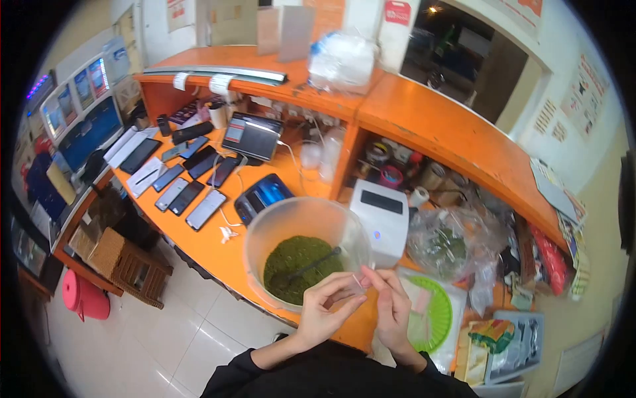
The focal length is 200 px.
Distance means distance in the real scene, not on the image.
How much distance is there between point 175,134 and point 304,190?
808 mm

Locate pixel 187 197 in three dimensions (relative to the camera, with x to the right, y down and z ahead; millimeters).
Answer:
(-524, -15, 661)

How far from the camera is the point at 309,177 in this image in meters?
0.807

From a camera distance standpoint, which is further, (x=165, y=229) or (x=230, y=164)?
(x=230, y=164)

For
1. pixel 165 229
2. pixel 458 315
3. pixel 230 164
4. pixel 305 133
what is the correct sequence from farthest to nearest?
pixel 305 133 > pixel 230 164 > pixel 165 229 > pixel 458 315

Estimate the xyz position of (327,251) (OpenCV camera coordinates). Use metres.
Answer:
(0.011, 0.135, 0.545)

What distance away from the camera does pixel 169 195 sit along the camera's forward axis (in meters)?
0.651

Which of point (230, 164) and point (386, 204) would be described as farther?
point (230, 164)

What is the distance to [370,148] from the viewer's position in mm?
855

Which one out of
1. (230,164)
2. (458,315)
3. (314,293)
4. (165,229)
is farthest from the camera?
(230,164)

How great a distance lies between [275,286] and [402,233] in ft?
1.201

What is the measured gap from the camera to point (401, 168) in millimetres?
816

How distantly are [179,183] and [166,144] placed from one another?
0.358 metres

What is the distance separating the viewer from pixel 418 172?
2.646ft

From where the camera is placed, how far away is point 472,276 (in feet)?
2.065

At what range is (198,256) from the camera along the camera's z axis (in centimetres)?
57.8

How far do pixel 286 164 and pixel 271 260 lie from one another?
422 mm

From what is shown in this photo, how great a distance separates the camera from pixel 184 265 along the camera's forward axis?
1.187 metres

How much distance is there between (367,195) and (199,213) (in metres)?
0.562

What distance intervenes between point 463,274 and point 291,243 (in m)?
0.592

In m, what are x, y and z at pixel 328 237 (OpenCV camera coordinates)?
(0.014, 0.097, 0.554)

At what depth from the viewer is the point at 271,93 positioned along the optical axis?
0.449 meters

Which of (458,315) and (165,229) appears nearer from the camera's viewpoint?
(458,315)
